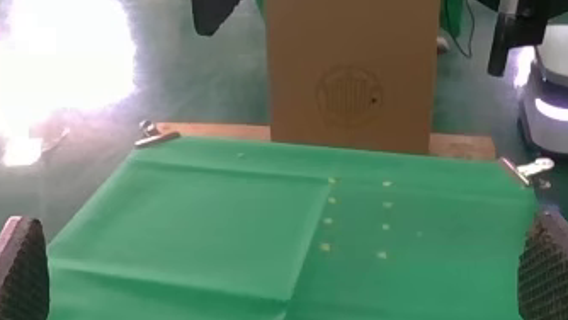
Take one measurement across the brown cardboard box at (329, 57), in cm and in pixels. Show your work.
Actual size ≈ 33.7 cm
Endpoints: (267, 53), (435, 66)
Apparent size = √((435 − 267)² + (66 − 53)²) = 169 px
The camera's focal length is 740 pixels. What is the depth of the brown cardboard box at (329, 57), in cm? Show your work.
Depth = focal length × actual size ÷ apparent size = 740 × 33.7 ÷ 169 = 147.6 cm
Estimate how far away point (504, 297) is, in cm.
82.1
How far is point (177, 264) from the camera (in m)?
0.865
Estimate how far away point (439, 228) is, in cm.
92.5
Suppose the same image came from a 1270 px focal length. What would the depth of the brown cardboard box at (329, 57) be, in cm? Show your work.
Depth = focal length × actual size ÷ apparent size = 1270 × 33.7 ÷ 169 = 253.2 cm
